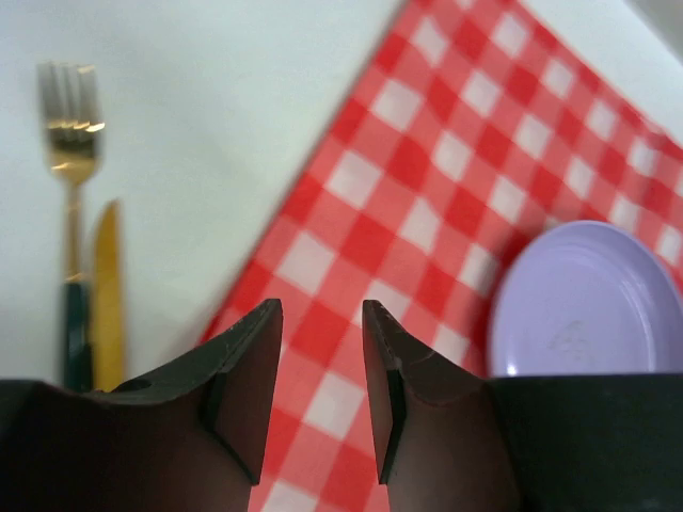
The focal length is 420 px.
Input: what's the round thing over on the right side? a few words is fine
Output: a light purple plate or bowl
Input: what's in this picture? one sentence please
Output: a gripper's two dark fingers are over a white surface with a checkered cloth, a round purple dish on the right, and a fork and knife on the left.
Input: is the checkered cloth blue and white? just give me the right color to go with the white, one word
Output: red
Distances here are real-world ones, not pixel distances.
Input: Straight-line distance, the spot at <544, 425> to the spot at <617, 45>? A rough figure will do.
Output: 487 mm
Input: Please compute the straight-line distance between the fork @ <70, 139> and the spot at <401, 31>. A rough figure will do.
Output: 222 mm
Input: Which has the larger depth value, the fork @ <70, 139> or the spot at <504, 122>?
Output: The spot at <504, 122>
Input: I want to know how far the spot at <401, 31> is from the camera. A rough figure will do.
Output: 293 mm
